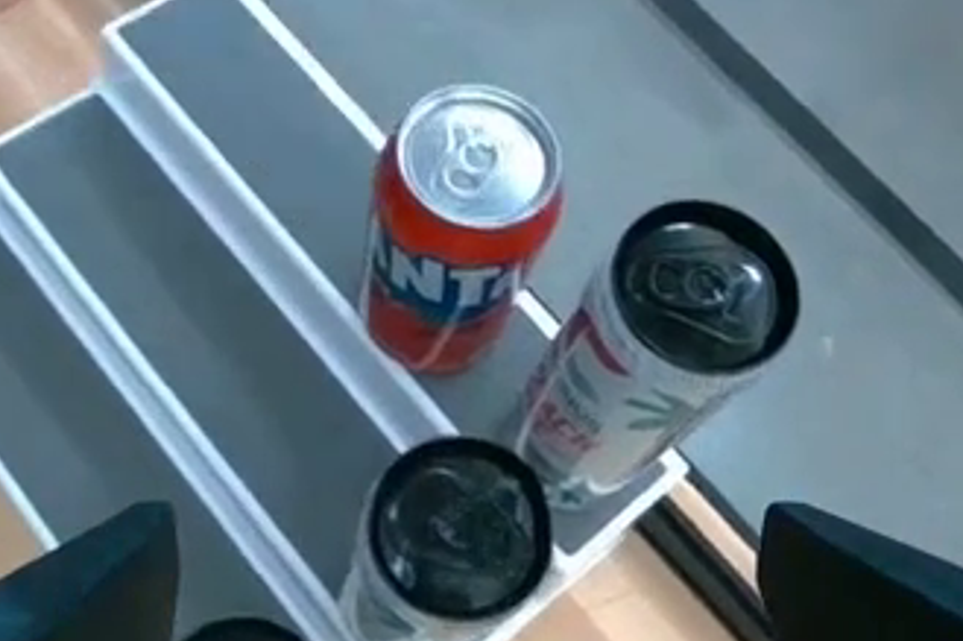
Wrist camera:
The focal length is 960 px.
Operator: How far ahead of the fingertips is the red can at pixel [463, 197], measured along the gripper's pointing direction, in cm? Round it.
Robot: 21 centimeters.
